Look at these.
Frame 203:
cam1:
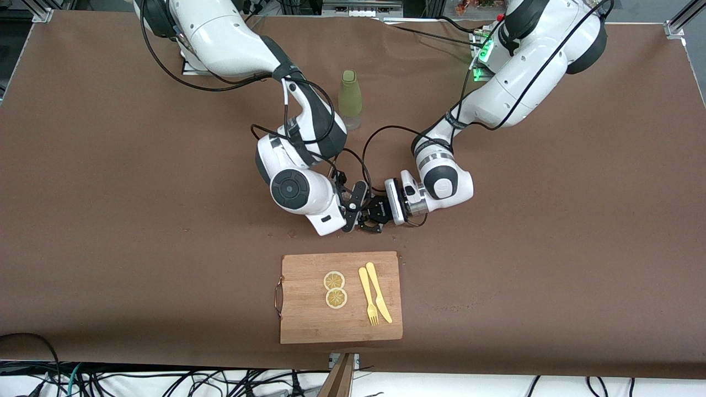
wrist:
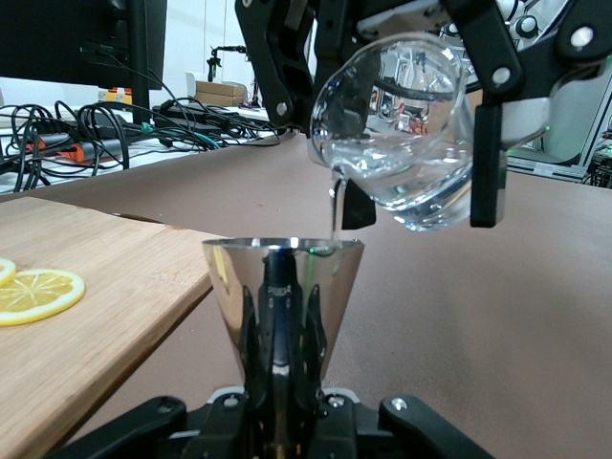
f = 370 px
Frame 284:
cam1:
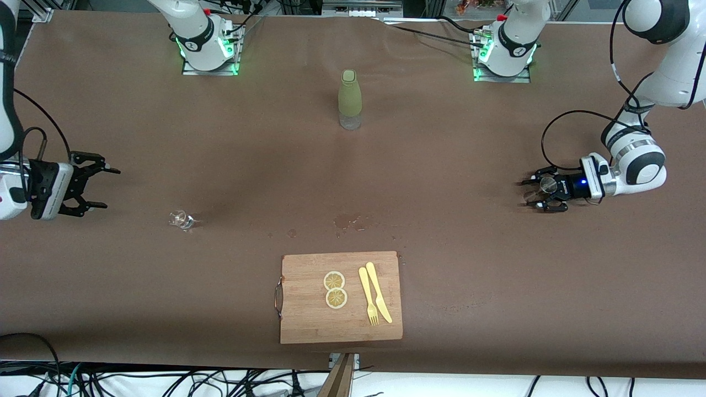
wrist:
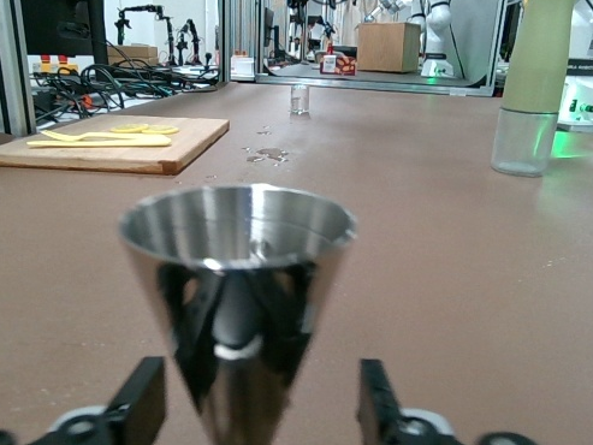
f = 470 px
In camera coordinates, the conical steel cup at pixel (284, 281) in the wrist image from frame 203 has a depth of 10.2 centimetres.
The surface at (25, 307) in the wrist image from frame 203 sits 20.9 centimetres from the camera.
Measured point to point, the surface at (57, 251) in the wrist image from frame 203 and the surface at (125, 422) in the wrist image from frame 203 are 22.7 centimetres apart.
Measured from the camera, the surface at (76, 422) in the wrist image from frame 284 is 11.3 centimetres away.
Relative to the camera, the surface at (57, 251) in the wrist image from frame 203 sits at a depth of 28.1 centimetres.
